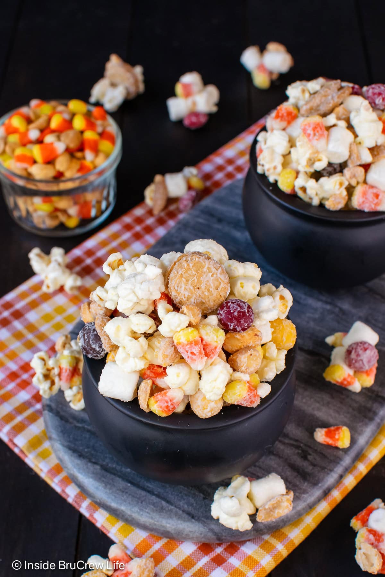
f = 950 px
Query: Could you check if the black cauldron bowl at (188, 431) is closer to the camera than 70 cm? Yes or no?
Result: yes
Query: Estimate depth: the candy corn at (190, 347). Reply in plain English.
Result: It's 44.4 cm away.
Query: How much distance separates the camera from the mini marshmallow at (117, 382)? Reply in plain English.
Result: Maybe 45.8 cm.
Query: camera to the white coated popcorn at (234, 505) distance pls
Reply in plain English.
Result: Roughly 50.0 cm from the viewpoint.
